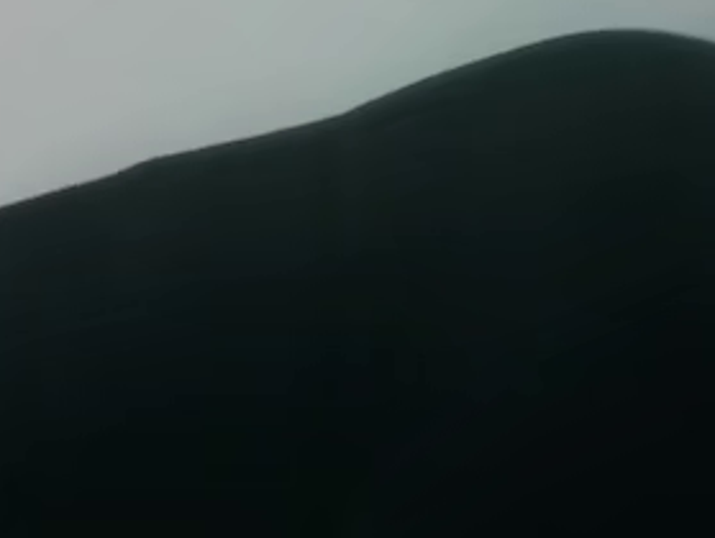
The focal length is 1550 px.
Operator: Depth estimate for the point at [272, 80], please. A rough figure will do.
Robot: 34 cm.
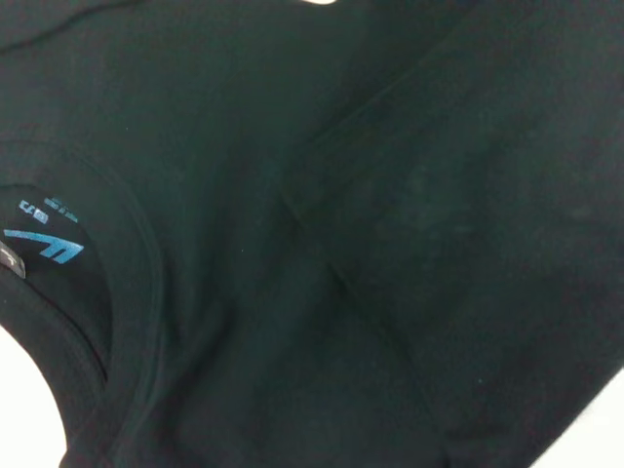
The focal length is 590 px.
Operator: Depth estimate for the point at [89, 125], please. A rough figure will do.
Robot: 28 cm.
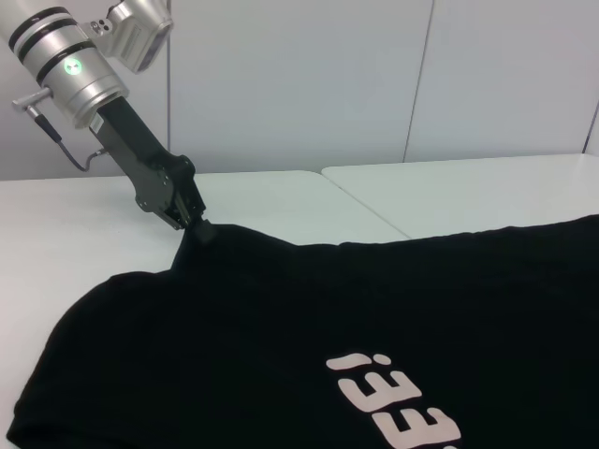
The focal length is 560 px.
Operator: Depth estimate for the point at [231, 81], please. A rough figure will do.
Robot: 82 cm.
